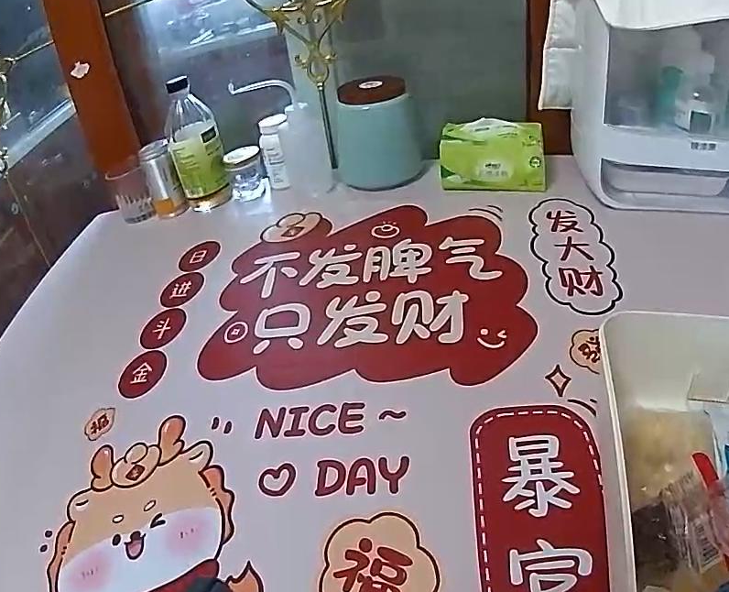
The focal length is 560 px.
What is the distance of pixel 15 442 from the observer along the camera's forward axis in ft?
1.630

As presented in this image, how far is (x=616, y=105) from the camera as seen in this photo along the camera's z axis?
0.537 m

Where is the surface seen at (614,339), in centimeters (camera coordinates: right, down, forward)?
(17.1, 2.6, 36.1)

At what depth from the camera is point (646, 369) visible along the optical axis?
0.374 m

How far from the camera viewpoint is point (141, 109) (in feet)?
2.621

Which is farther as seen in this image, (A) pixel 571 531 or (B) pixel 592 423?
(B) pixel 592 423

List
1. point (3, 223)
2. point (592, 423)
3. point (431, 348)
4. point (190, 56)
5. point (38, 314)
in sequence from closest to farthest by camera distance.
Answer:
point (592, 423), point (431, 348), point (38, 314), point (190, 56), point (3, 223)

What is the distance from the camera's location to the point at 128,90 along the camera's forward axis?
2.557ft

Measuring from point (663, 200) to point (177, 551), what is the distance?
0.622 metres

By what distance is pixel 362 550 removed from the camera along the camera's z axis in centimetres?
34.3

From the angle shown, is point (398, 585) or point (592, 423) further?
point (592, 423)

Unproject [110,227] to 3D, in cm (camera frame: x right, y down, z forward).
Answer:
(-40.3, -12.4, 82.9)

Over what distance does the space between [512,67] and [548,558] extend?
2.129ft

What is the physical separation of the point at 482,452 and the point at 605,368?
0.116 m

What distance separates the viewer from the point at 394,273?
57.5cm

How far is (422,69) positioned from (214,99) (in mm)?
297

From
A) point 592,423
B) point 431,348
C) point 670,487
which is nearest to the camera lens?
point 670,487

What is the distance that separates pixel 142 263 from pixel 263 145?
22.2 centimetres

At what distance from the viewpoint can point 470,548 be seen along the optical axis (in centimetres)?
32.8

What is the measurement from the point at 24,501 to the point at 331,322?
34.3 centimetres

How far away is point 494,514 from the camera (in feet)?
1.131

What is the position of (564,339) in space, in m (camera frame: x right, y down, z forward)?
(0.171, 0.034, 0.462)

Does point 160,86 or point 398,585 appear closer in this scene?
point 398,585
